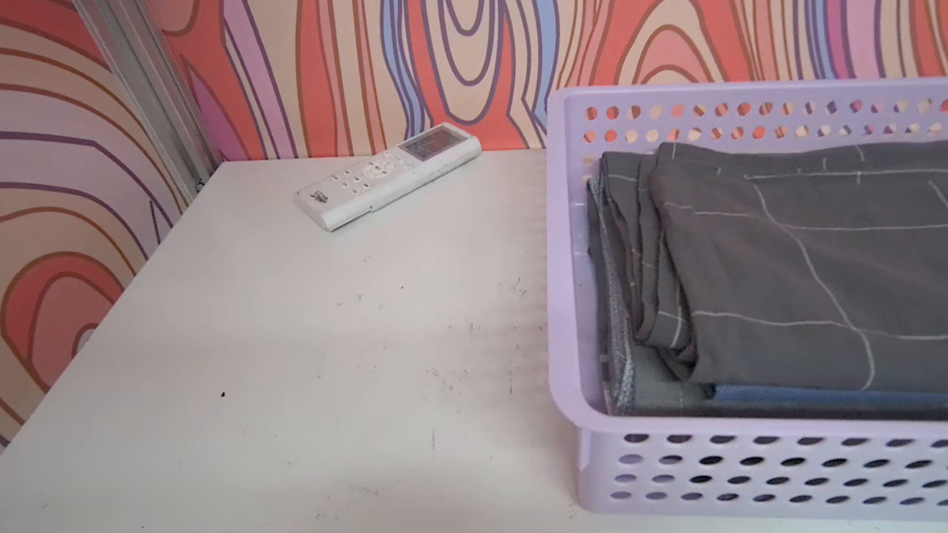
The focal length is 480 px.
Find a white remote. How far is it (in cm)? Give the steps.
Location: (374, 183)
Edges: (308, 214), (469, 134)
Apparent span = sqrt((469 - 308)^2 + (214 - 134)^2) = 180 px
Real span: about 15.3 cm
Distance from the camera = focal length * real span / apparent span = 480 * 15.3 / 180 = 40.8 cm
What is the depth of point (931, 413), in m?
0.211
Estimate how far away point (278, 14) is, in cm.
41.2
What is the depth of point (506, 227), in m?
0.370
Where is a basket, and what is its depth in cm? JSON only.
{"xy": [753, 467], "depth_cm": 18.0}
